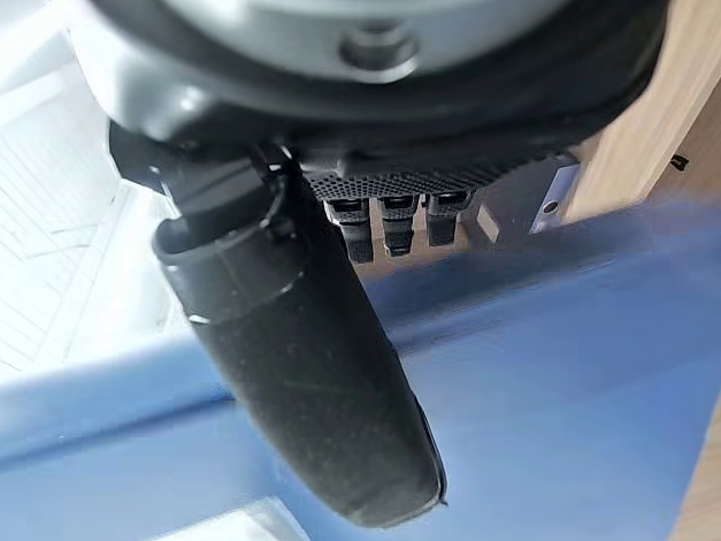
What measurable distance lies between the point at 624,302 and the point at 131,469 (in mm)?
136

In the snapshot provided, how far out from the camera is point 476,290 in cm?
8.3

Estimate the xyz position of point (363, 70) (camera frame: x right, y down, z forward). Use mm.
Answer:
(0, -23, 40)

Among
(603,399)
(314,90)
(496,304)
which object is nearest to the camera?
(314,90)

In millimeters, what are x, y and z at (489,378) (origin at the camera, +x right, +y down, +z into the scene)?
(33, 28, 90)

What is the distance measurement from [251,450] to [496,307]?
0.248 ft

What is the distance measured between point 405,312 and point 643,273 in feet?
0.194

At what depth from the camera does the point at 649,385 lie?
0.102 meters

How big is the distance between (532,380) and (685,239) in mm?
52

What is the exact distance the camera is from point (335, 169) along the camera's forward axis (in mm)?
54

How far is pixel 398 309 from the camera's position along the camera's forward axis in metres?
0.085

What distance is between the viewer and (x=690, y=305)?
9.2 cm

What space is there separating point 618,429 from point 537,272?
69mm

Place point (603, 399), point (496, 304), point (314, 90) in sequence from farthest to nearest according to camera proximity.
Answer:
point (603, 399) → point (496, 304) → point (314, 90)

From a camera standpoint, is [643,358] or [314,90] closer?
[314,90]

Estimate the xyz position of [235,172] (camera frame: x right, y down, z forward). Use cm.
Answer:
(-1.7, -1.3, 4.8)

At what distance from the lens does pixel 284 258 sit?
0.163ft

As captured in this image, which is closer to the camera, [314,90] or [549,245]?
[314,90]

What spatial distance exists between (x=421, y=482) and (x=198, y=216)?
61 millimetres

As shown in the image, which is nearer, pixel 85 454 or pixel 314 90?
pixel 314 90

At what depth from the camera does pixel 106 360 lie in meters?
0.079

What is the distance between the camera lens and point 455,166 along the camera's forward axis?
2.19 inches

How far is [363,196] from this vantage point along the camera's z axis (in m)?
0.070
